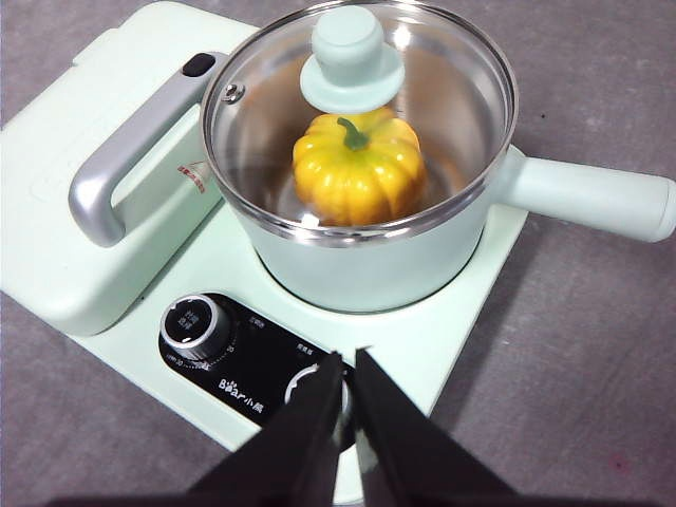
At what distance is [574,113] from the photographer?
404mm

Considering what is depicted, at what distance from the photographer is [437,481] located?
0.226ft

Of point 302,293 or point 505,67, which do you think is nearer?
point 505,67

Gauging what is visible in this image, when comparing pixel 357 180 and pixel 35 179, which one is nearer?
pixel 357 180

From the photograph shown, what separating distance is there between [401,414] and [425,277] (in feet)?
0.554

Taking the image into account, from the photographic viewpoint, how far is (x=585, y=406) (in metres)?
0.291

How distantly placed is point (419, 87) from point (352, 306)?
0.129 m

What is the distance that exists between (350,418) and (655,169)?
1.005 feet

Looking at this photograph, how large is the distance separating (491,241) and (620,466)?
0.483 feet

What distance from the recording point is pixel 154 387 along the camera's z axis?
0.882 feet

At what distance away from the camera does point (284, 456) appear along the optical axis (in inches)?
2.96

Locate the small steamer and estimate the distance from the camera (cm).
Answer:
[370, 255], 21.5 cm

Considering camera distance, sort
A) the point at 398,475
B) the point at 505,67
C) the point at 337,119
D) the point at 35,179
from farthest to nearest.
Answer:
the point at 35,179
the point at 337,119
the point at 505,67
the point at 398,475

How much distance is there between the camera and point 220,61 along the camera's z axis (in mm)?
294

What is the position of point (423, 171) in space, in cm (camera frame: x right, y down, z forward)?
(4.4, -4.6, 27.5)

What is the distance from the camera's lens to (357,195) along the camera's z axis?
264mm

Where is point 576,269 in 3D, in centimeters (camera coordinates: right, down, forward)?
(16.1, 1.3, 33.5)

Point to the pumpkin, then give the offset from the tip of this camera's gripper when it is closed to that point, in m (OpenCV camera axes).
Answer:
(358, 170), offset (0.006, -0.075, 0.143)

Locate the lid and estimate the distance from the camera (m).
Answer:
(354, 63), 0.201 m

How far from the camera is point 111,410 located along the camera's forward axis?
32.2cm
